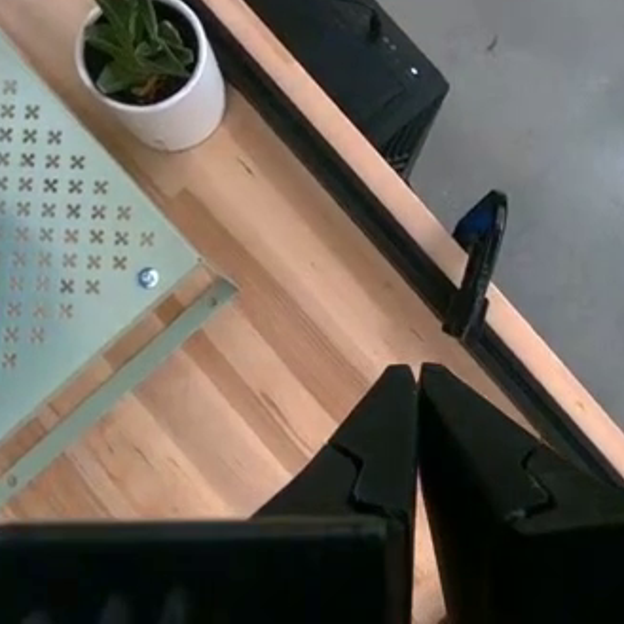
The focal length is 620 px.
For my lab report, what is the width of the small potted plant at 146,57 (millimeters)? 99mm
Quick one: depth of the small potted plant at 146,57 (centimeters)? 34.7cm
